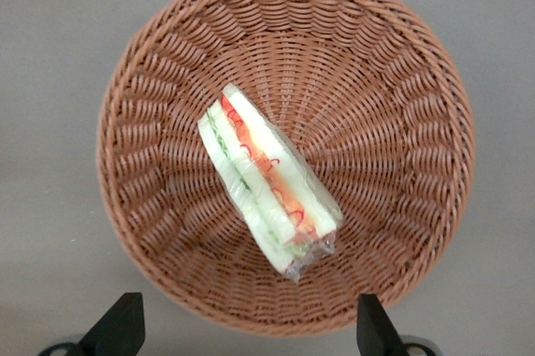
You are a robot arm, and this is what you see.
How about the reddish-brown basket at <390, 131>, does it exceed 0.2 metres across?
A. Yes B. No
A
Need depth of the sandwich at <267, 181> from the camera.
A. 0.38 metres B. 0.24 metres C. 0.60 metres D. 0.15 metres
B
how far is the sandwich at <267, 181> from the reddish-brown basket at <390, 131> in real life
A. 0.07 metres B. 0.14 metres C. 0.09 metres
B
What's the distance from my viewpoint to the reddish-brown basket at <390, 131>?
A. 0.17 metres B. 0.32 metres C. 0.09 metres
B
